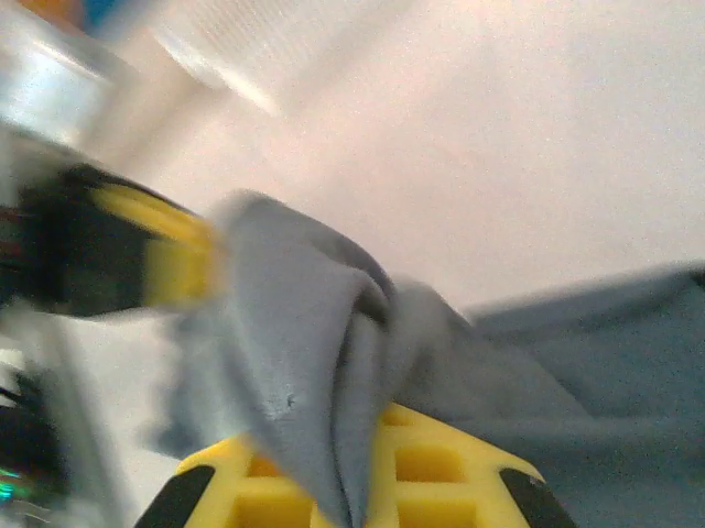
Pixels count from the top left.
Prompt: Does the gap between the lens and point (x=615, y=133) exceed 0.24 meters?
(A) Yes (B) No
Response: A

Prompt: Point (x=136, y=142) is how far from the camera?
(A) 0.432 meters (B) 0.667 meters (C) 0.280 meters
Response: B

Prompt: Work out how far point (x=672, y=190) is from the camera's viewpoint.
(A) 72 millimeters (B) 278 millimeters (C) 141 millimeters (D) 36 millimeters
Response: B

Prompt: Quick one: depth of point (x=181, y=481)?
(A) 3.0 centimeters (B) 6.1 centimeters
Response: B

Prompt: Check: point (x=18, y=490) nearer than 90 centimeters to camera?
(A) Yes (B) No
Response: A

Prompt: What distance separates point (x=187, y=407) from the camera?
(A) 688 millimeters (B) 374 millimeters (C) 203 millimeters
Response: B

